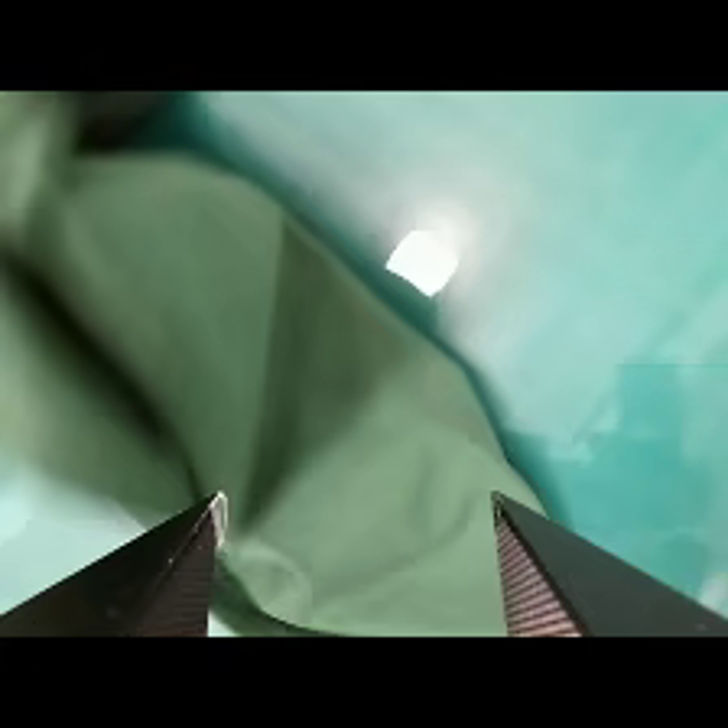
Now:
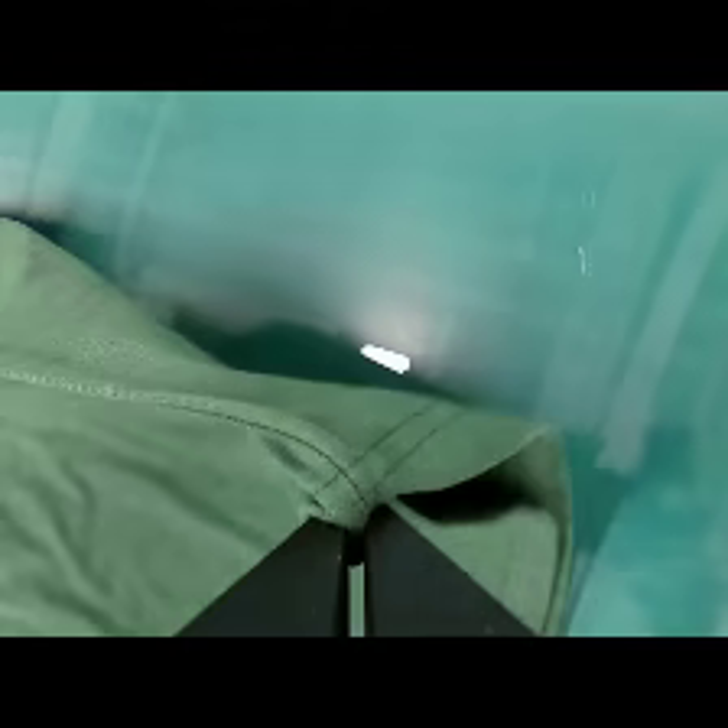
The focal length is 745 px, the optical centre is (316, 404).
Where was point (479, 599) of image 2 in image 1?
on the gripper
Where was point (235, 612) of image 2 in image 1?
on the gripper
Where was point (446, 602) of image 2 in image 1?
on the gripper
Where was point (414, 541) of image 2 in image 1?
on the gripper
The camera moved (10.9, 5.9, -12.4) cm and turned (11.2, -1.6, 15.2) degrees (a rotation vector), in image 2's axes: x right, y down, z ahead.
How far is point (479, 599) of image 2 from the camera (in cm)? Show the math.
Match in image 1: it moves with the camera, so can't triangulate
Depth by eye ≈ 11.5 cm
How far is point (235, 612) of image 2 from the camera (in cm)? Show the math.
Match in image 1: it moves with the camera, so can't triangulate
Depth by eye ≈ 11.1 cm
